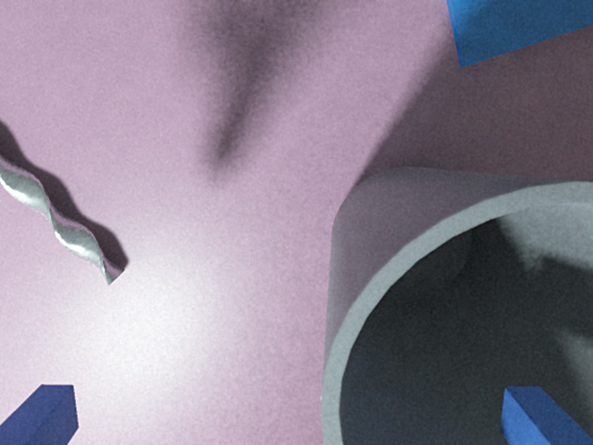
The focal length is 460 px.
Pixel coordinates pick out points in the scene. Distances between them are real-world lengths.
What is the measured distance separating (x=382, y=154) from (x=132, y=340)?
0.379 feet

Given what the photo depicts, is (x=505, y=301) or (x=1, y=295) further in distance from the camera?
(x=1, y=295)

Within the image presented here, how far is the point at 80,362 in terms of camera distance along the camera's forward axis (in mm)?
174

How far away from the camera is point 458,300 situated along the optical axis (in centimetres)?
15.7

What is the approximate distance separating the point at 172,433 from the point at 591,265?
160mm

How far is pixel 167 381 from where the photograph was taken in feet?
0.58

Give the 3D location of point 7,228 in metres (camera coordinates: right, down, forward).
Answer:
(-0.103, 0.002, 0.159)

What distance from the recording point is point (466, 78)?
5.94 inches

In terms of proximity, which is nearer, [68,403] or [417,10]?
[68,403]

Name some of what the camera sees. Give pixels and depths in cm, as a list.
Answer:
- cup [497, 308]: 14.1 cm

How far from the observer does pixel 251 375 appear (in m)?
0.18

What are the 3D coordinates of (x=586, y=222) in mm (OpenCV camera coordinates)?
(60, 0, 96)

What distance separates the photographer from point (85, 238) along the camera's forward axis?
15.5cm

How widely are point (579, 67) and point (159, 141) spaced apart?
0.459 feet

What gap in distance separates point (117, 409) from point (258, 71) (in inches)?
5.55

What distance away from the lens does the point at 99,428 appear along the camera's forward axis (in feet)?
0.60

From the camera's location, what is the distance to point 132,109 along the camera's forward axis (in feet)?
0.49
